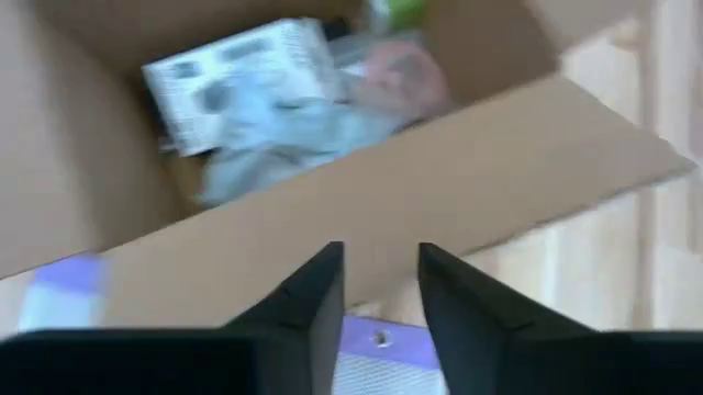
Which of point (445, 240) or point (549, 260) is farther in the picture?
point (549, 260)

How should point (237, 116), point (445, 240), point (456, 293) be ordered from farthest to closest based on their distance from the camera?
point (237, 116) → point (445, 240) → point (456, 293)

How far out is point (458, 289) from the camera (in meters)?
0.07

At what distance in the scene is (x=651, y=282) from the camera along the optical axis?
0.947 ft

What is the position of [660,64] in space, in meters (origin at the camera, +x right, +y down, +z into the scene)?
(0.281, -0.122, 0.320)

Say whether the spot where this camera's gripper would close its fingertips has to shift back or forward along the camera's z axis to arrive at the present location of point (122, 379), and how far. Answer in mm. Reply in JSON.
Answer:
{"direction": "back", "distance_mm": 74}

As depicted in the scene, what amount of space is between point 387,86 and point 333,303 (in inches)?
10.25

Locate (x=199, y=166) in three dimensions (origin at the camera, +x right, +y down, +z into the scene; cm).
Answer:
(-12.6, -2.7, 29.4)

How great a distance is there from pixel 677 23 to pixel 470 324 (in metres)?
0.42

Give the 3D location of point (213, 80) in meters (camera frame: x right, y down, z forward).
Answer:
(-0.110, -0.094, 0.283)

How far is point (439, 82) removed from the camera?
1.001 feet

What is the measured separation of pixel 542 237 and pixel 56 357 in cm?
32.4

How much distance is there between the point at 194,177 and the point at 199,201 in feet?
0.07

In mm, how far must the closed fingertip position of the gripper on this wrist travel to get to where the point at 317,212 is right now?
64

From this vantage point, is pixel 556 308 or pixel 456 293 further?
pixel 556 308

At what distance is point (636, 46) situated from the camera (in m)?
0.32

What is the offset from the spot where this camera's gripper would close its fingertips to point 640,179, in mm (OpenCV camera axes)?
(118, -27, 47)

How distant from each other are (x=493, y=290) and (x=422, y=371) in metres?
0.24

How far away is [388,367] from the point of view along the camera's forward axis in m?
0.28

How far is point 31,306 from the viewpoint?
29.0cm

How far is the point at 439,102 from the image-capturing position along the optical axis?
302 millimetres

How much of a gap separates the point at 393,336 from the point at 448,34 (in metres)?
0.24

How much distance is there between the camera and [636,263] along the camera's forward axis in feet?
0.95

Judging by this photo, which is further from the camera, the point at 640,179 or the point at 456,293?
the point at 640,179

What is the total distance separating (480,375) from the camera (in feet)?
0.22

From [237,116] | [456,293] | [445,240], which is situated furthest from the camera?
[237,116]

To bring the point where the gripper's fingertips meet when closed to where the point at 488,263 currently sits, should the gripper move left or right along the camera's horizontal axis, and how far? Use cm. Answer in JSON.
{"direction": "right", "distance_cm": 10.3}
